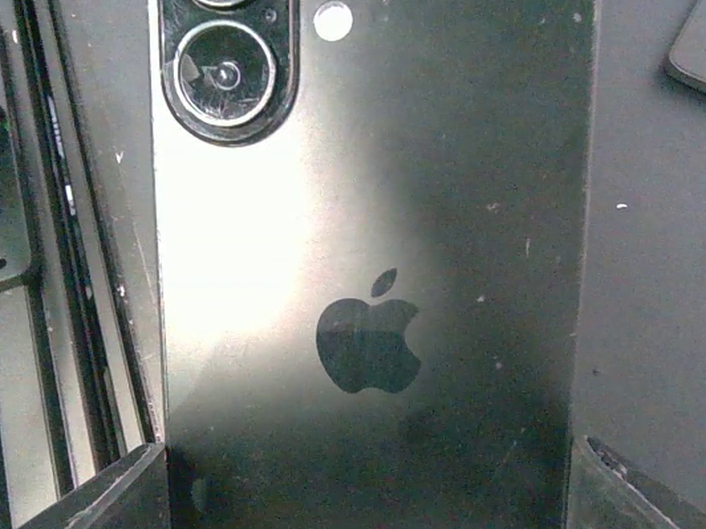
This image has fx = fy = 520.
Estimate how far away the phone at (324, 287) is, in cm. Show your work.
Physical span ≈ 7.0 cm
Endpoints: (161, 287), (579, 287)
Span in pixels = 579 - 161 = 418 px
Distance = focal length · physical span / span in pixels = 520 · 7.0 / 418 = 8.7 cm
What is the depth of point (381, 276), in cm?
8.6
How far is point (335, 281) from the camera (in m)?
0.086
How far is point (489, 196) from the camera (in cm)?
8.5
